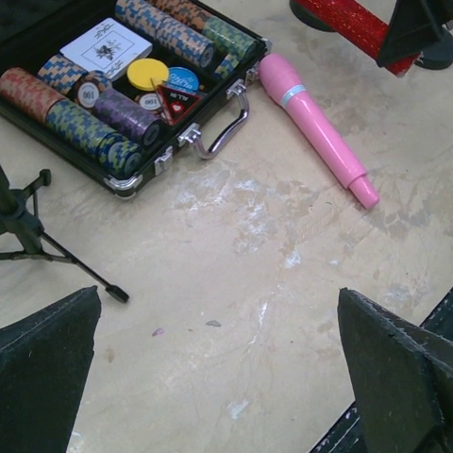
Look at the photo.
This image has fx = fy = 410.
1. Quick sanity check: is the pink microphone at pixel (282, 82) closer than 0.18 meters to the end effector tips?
No.
